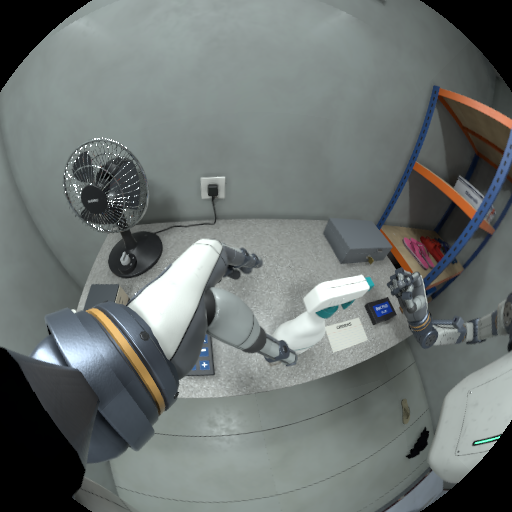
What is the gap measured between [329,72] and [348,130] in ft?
0.735

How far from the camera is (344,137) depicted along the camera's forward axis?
507mm

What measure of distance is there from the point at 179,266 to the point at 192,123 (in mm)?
527

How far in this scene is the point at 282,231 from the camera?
69.4cm

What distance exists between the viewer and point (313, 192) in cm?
67.7

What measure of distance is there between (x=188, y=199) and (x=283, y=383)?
638mm

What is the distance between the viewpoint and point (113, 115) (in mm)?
315

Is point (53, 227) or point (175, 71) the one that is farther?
point (53, 227)

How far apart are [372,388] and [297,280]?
55.85 inches

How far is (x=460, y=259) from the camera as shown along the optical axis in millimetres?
811

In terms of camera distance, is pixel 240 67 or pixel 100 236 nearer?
pixel 240 67

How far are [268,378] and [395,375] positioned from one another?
5.494 feet

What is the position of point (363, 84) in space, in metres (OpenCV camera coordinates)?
(0.363, -0.580, 0.344)

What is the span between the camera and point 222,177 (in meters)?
0.567

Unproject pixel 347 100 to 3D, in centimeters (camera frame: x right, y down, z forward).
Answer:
(30.5, -51.8, 39.9)

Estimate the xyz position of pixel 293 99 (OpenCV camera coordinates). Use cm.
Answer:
(11.3, -47.1, 40.2)

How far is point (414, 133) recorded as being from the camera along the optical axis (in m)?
0.466

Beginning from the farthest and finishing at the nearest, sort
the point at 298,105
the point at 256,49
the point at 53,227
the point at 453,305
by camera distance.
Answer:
the point at 453,305 → the point at 53,227 → the point at 298,105 → the point at 256,49

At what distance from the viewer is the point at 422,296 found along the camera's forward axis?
0.265m

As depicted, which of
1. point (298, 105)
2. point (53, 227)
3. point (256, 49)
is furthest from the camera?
point (53, 227)

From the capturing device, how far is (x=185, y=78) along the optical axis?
1.005 feet

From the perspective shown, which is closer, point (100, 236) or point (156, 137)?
point (156, 137)

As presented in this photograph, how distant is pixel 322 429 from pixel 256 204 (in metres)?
1.515
